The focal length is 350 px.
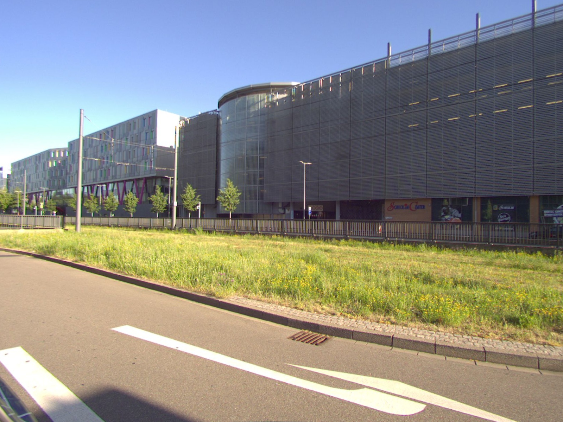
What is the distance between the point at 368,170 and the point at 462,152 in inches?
465

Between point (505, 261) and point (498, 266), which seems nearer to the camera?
point (498, 266)

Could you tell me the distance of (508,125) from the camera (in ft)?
126

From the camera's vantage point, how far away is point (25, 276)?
878 centimetres

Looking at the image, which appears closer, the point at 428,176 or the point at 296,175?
the point at 428,176

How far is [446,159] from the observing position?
42708 mm

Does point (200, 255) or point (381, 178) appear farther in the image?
point (381, 178)

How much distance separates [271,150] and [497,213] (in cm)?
3624

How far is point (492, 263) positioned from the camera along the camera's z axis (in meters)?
12.9

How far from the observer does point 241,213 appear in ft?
210

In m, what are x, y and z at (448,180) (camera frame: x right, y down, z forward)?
(19.89, -3.49, 42.14)

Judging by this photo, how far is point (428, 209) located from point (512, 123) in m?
12.5

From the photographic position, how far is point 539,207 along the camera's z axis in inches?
1457

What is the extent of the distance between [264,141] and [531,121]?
3872 centimetres

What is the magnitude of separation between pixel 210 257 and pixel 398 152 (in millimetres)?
39778

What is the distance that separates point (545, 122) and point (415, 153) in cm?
1312

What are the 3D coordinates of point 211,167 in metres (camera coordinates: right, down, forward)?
(-14.95, -9.06, 74.79)

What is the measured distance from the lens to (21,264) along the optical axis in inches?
429

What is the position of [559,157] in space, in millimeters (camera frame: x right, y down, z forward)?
(27768, -5229, 35674)

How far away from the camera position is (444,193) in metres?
42.5

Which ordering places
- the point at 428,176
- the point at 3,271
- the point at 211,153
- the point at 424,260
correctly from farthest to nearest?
the point at 211,153
the point at 428,176
the point at 424,260
the point at 3,271

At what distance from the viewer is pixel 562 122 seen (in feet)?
116

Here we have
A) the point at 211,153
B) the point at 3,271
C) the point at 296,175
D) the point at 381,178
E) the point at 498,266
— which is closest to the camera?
the point at 3,271
